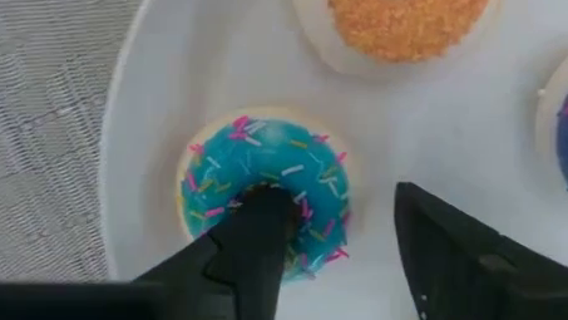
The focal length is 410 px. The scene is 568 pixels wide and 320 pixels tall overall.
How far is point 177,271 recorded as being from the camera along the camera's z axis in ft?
0.206

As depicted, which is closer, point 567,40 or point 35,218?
point 567,40

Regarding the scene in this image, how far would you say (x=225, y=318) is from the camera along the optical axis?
2.10 inches

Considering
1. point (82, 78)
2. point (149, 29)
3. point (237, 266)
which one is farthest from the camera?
point (82, 78)

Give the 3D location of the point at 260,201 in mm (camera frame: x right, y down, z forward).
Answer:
(-5, 9, 92)

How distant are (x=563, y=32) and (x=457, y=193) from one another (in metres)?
0.050

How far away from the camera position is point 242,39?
110 mm

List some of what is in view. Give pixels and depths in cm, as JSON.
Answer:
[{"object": "round white plate", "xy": [157, 77], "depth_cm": 10.0}]

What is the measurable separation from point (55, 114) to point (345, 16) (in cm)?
8.8

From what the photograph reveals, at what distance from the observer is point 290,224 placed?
3.93 inches

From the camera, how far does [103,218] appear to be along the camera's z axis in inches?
3.95

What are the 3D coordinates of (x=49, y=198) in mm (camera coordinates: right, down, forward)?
(-71, 12, 127)

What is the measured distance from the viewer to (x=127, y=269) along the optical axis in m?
0.106

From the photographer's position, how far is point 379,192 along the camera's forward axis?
114 mm

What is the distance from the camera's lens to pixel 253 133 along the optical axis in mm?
100

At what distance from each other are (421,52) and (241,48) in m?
0.048

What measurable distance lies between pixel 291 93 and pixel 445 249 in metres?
0.056

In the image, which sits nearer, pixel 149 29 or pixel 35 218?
pixel 149 29
